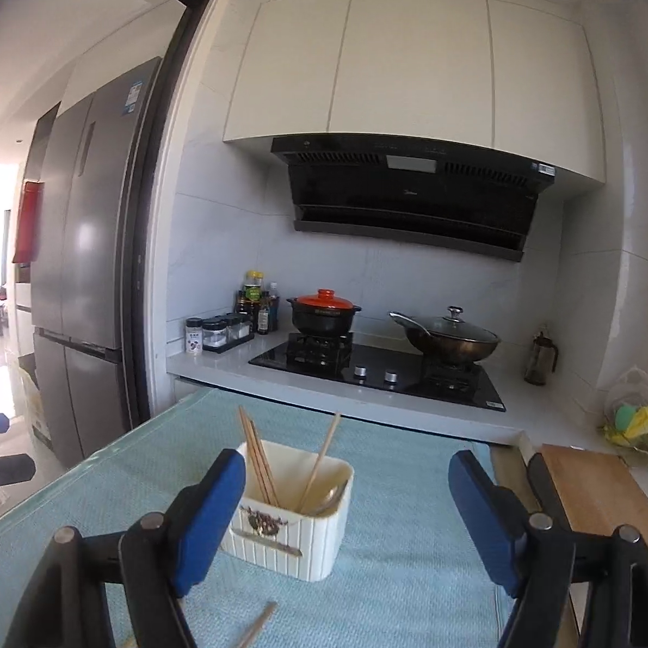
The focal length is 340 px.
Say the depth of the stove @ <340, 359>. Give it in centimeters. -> Roughly 107.3 cm.
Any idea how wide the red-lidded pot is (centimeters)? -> Roughly 20.3 cm.
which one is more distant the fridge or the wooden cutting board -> The fridge.
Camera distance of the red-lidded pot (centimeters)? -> Roughly 103.0 cm.
